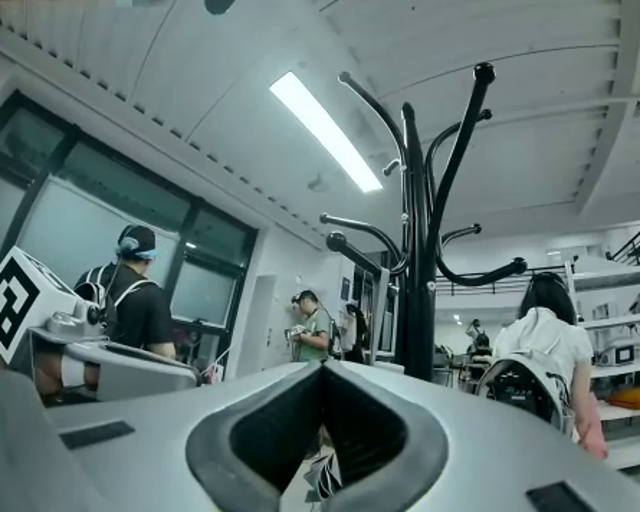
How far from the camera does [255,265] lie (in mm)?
2904

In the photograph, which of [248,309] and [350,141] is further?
[248,309]

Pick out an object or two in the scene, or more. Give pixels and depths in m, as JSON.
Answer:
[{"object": "rack", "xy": [419, 245], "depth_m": 0.264}]

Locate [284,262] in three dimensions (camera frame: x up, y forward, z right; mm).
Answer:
(-96, 3169, -530)

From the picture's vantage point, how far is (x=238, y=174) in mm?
2459

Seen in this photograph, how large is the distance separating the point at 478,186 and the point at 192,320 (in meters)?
3.637

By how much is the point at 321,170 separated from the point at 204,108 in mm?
1276

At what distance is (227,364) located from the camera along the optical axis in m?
2.586

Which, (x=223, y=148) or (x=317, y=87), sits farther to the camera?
(x=223, y=148)

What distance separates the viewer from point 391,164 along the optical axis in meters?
0.467

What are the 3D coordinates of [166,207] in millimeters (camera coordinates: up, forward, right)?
(584, 2306, -1881)

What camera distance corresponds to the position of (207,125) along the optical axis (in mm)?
1775

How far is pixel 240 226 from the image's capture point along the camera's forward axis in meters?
3.046

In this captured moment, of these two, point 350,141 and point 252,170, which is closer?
point 350,141

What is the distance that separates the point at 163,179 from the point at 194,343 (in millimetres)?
2066

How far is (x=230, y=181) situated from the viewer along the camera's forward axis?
96.51 inches

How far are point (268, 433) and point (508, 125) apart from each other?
7.237 ft

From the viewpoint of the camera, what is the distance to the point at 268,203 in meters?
2.856
